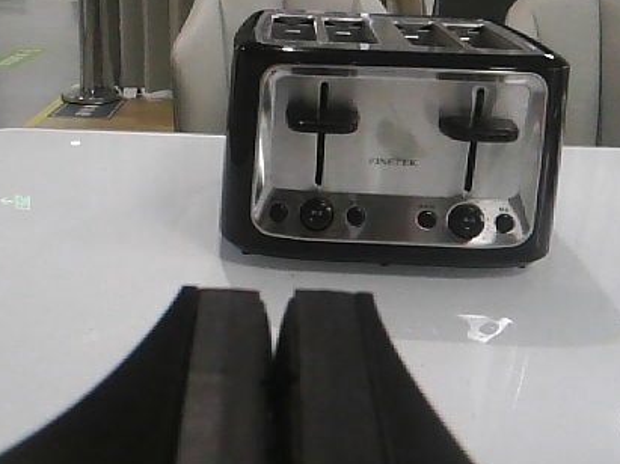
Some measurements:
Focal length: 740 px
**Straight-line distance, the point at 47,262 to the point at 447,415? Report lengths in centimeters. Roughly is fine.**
33 cm

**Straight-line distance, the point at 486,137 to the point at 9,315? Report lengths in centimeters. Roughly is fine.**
36 cm

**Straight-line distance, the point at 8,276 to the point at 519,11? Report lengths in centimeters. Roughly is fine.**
122 cm

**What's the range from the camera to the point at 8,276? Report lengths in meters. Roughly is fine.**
0.56 m

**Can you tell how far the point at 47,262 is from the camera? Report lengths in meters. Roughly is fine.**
0.59 m

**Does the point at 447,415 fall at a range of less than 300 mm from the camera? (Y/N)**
N

